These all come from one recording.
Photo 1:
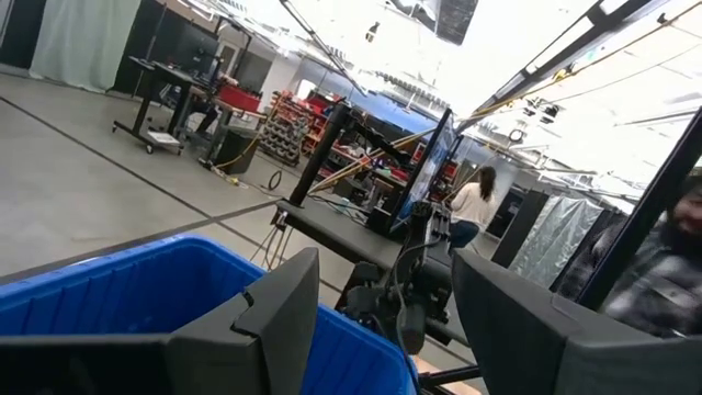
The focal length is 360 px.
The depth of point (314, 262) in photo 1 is 4 inches.
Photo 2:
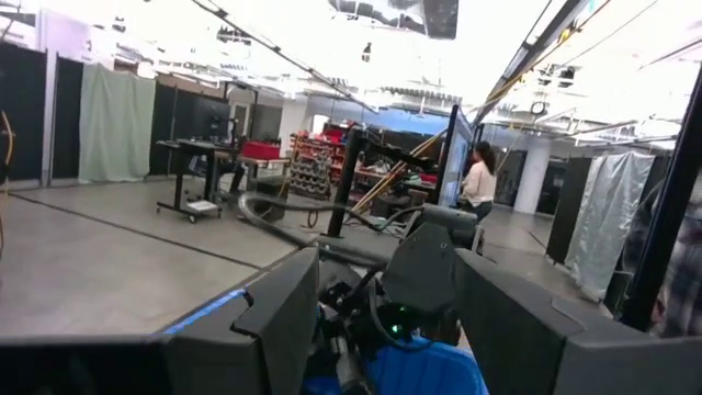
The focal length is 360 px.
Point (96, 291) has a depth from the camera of 87 inches.
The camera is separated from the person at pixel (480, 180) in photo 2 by 134 inches.
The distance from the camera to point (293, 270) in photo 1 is 3 inches.
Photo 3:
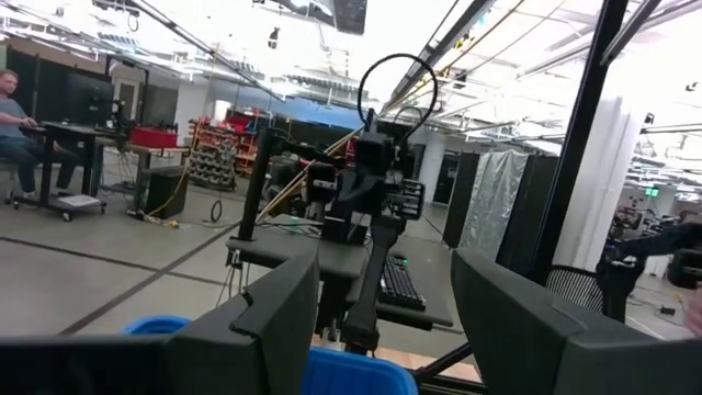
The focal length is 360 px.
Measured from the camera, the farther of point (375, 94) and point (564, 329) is point (375, 94).
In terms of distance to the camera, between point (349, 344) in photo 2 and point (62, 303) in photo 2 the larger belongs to point (62, 303) in photo 2.
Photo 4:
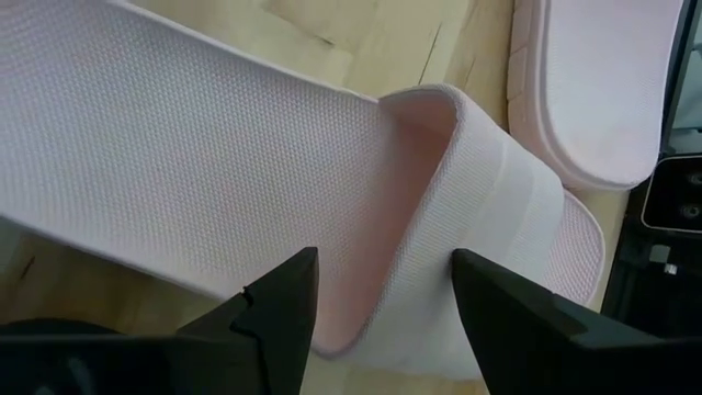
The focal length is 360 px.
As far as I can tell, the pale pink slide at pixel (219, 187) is 5 inches from the camera.
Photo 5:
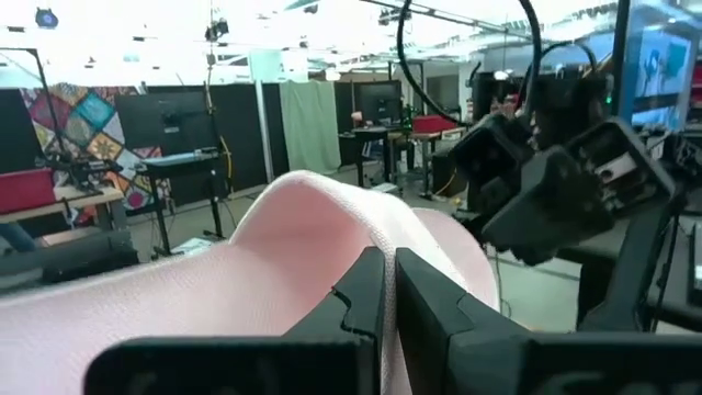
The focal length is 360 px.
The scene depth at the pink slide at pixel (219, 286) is 6 inches.
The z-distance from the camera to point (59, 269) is 85 inches.
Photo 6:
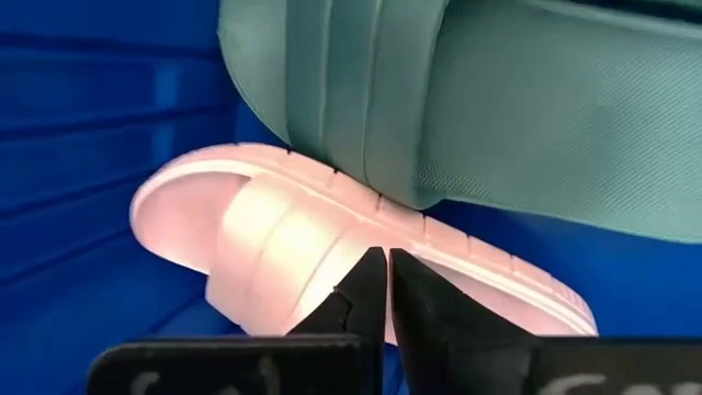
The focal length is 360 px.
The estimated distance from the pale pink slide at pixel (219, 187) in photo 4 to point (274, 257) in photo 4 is 1 inch.
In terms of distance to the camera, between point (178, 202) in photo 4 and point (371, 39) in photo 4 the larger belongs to point (371, 39) in photo 4.
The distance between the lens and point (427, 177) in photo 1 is 47 inches.
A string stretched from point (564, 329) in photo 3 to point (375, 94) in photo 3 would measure 194 inches.
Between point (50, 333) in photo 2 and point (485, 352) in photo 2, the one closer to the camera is point (485, 352) in photo 2.
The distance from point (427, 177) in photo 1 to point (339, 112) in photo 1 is 14 inches.
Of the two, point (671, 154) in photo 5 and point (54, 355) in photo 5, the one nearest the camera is point (54, 355) in photo 5.
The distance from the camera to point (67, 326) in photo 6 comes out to 6 inches.
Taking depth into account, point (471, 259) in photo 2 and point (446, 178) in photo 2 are 40 inches apart.
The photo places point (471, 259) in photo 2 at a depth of 4 inches.
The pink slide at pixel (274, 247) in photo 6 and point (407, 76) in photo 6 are 3 inches apart.
